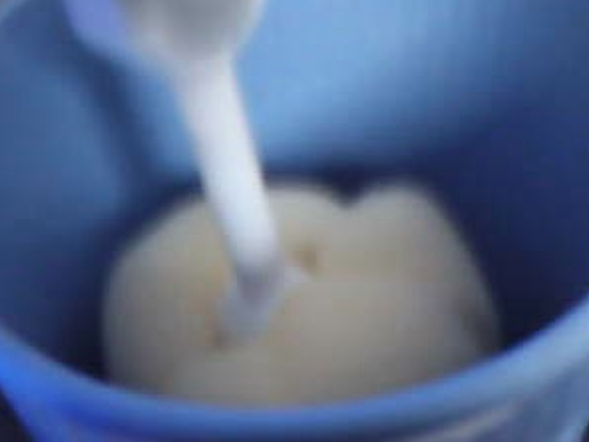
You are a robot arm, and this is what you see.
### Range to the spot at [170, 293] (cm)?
12.0 cm.

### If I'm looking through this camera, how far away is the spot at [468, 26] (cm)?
The camera is 11.3 cm from the spot at [468, 26].

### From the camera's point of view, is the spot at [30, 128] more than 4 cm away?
Yes

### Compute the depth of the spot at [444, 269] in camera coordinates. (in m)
It's roughly 0.125 m from the lens.

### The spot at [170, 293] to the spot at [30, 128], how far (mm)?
29 mm

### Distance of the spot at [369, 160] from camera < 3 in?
No

